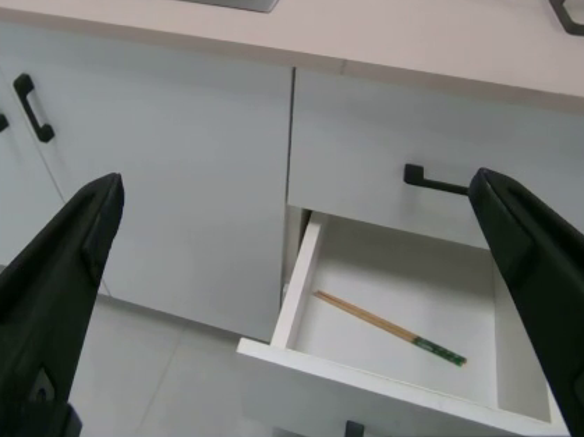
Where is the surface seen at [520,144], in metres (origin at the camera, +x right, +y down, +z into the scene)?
(0.230, -0.075, 0.473)

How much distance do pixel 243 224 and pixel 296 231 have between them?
3.11 inches

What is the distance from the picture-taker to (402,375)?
658 millimetres

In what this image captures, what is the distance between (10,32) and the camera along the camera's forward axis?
20.70 inches

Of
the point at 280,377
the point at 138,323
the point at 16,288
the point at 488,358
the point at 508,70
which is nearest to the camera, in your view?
the point at 16,288

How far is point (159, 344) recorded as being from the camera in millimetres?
1014

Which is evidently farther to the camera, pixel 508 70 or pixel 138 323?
pixel 138 323

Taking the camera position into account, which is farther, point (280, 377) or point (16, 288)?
point (280, 377)

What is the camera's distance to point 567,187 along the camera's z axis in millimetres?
498

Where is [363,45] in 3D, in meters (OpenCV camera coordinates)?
(0.069, -0.170, 0.450)

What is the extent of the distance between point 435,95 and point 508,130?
0.268 feet

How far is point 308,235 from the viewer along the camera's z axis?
0.636m

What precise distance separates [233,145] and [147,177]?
0.546 ft

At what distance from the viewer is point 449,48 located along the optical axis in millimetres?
455

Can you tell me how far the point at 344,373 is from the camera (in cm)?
47.9

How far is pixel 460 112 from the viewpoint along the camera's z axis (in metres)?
0.461

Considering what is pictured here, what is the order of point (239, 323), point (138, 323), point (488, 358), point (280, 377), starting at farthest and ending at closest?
1. point (138, 323)
2. point (239, 323)
3. point (488, 358)
4. point (280, 377)

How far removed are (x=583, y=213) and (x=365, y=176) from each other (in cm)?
23.8

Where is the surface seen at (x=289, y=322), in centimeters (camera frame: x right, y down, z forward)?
(-0.4, 12.5, 55.2)

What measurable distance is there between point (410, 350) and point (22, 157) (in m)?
0.666

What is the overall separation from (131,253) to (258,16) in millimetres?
509

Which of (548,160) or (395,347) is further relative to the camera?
(395,347)

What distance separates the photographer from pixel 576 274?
93 millimetres
